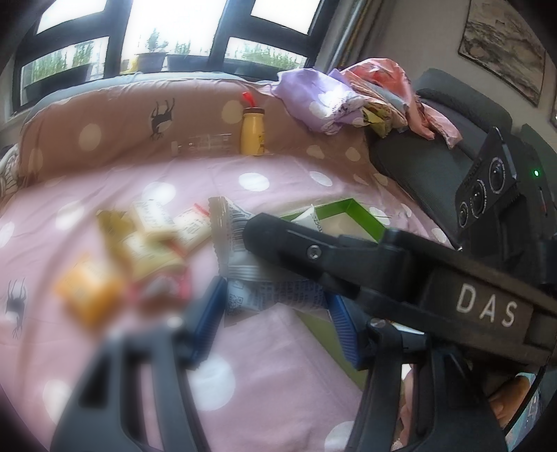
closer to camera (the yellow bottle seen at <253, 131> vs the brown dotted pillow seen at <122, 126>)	The brown dotted pillow
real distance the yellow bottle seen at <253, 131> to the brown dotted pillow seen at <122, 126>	35.2 cm
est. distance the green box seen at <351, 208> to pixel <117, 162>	54.2 cm
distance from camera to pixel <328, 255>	6.7 cm
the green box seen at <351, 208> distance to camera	38.1 cm
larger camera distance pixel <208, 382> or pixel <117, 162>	Pixel <117, 162>
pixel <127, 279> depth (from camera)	22.3 cm
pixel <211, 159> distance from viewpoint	48.0 cm
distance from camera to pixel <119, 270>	22.6 cm
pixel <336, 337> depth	20.8 cm
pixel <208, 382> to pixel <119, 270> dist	18.5 cm
